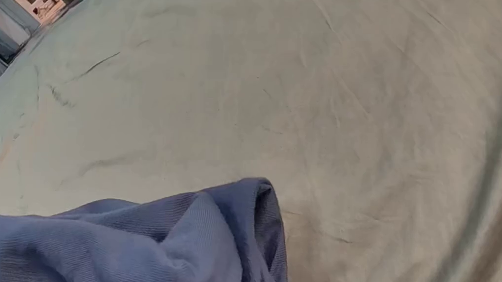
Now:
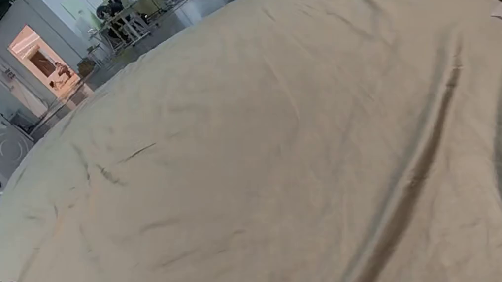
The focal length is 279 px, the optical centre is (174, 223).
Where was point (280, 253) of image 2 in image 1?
[299, 237]
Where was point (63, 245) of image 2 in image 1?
[1, 186]
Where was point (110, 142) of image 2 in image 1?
[70, 57]
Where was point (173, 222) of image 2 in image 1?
[124, 159]
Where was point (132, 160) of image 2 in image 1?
[89, 75]
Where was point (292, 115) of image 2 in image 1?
[318, 19]
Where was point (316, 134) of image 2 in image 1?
[358, 46]
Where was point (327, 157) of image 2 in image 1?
[381, 81]
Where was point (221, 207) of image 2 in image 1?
[200, 140]
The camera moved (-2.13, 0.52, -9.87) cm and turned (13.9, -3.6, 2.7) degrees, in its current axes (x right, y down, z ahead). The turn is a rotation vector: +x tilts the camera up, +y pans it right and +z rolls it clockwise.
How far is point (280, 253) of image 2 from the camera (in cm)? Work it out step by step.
Match in image 1: (299, 237)
Lens distortion: too large to triangulate
Depth ≈ 19.3 cm
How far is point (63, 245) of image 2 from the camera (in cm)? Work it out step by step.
Match in image 1: (1, 186)
Lens distortion: too large to triangulate
Depth ≈ 41.2 cm
